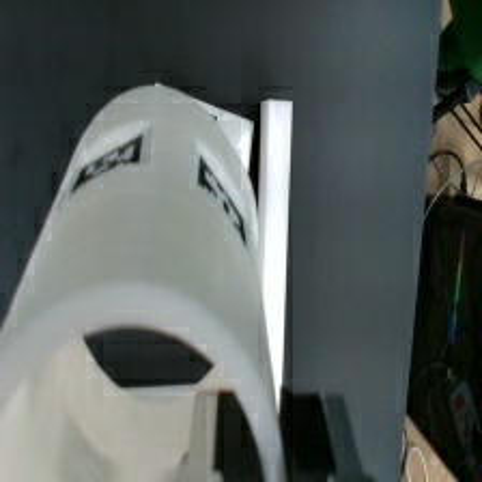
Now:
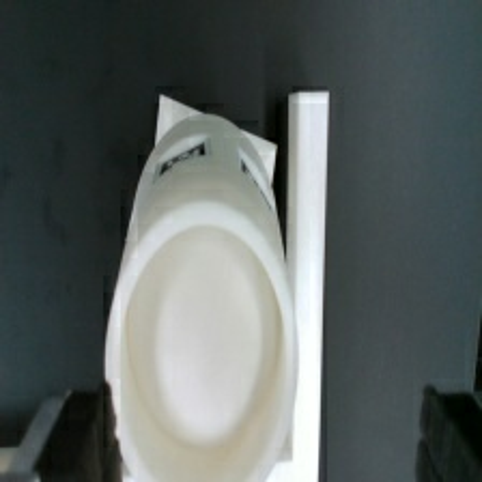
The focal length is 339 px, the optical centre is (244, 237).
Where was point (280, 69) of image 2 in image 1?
[255, 80]
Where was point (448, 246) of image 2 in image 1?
[389, 236]
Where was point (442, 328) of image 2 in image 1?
[383, 304]
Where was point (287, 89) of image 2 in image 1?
[260, 96]
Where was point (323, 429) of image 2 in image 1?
[286, 384]
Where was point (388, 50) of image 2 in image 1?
[341, 72]
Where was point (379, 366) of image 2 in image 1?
[332, 333]
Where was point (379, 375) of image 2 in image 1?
[332, 340]
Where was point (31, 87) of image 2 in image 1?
[43, 74]
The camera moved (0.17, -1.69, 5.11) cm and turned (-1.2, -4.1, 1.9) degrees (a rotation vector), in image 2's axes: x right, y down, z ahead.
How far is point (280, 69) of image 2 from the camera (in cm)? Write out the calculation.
Same point in image 1: (255, 80)
Lens distortion: small, but non-square pixels can throw off triangulation
Depth ≈ 25.0 cm
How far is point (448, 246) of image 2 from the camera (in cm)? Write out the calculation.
Same point in image 1: (389, 236)
Lens distortion: small
Corrected for the turn = (389, 236) rotated by (1.2, 4.1, -1.9) degrees = (418, 223)
Shift in x = 418 - 448 = -30 px
Pixels from centre = 418 - 244 = 174 px
Depth = (focal length * move right - pixels from centre * move ahead) / shift = (339 * 0.17 - 174 * 5.11) / (-30) = (57.63 - 889.14) / (-30) = -831.51 / (-30) = 27.7 cm
